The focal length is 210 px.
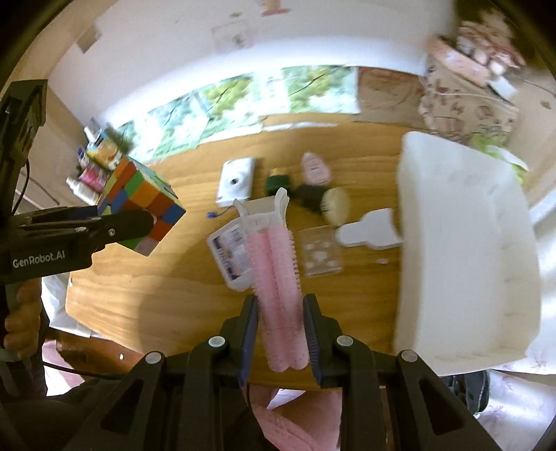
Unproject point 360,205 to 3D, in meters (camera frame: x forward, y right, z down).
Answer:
(0.305, 0.121, -0.060)

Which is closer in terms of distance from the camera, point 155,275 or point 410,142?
point 410,142

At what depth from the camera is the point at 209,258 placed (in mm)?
320

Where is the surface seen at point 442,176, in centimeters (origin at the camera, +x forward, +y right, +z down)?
(28.7, 28.9, -12.2)

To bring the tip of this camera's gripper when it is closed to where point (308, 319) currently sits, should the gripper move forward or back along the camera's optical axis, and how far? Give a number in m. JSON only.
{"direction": "back", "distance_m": 0.029}

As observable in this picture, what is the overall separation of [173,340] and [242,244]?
0.632 ft

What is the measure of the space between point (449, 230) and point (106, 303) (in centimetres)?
66.3

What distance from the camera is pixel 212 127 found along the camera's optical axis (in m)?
0.447

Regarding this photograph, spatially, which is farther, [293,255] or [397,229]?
[397,229]

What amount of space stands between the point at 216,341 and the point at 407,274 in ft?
0.771

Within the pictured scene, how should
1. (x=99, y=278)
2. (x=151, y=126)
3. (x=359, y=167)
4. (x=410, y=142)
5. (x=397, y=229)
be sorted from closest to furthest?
(x=410, y=142), (x=397, y=229), (x=359, y=167), (x=99, y=278), (x=151, y=126)

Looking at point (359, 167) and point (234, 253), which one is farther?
point (359, 167)

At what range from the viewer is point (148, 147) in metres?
0.490

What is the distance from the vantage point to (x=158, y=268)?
0.334 metres

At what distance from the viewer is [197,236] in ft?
1.115

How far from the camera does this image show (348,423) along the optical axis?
0.040 m

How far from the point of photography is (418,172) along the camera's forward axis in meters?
0.207

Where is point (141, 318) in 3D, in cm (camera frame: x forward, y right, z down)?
(30.7, -25.0, 13.1)

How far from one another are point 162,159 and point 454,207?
24.95 inches

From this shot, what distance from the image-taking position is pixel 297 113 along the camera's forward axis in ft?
1.339

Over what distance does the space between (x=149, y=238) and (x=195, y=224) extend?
0.215m

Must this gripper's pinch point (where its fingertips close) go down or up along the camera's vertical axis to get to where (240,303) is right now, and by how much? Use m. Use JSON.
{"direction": "down", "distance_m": 0.045}

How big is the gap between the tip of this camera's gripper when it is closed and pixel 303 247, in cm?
17.4

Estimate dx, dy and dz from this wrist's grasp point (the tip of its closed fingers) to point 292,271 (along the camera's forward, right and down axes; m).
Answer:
(-0.016, 0.005, -0.022)

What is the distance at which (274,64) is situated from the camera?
0.325 meters

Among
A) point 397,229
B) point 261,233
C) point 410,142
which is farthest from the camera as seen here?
point 397,229
